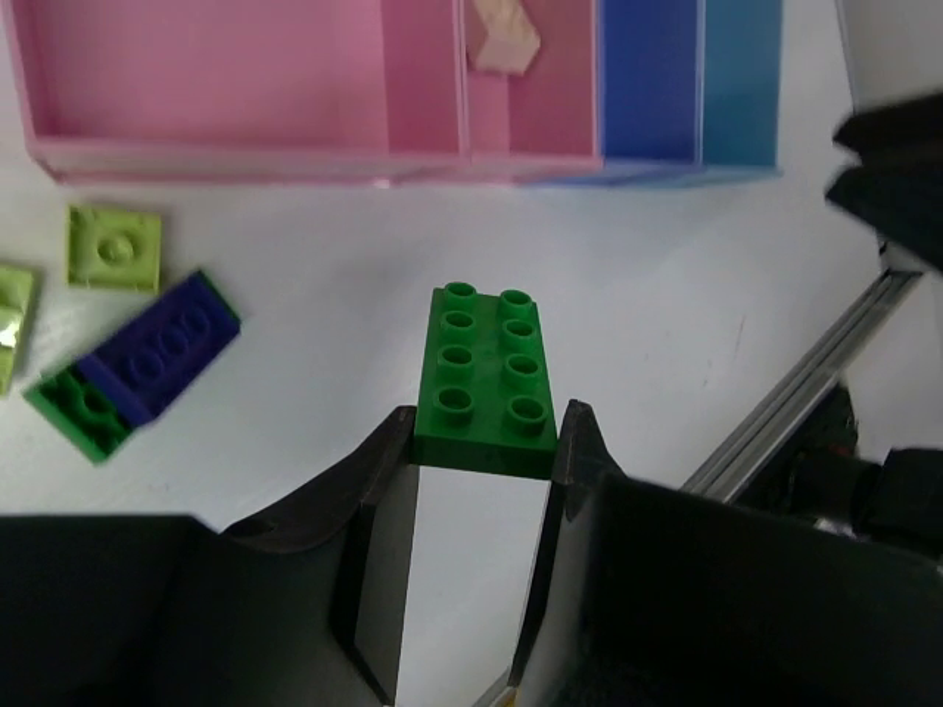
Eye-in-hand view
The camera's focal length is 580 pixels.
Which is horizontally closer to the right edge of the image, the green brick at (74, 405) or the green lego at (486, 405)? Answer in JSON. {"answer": "the green lego"}
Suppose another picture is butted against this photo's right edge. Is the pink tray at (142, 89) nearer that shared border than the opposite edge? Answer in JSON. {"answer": "no"}
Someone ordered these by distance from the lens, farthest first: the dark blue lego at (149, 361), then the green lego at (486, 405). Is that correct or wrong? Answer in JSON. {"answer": "correct"}
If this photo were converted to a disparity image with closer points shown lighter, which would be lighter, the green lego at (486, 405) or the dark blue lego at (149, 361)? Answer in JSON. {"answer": "the green lego"}
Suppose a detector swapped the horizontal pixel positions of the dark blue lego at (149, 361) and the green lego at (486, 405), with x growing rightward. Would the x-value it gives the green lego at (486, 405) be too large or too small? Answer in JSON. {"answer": "too small"}
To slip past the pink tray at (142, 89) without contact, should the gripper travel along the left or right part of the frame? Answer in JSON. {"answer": "right"}
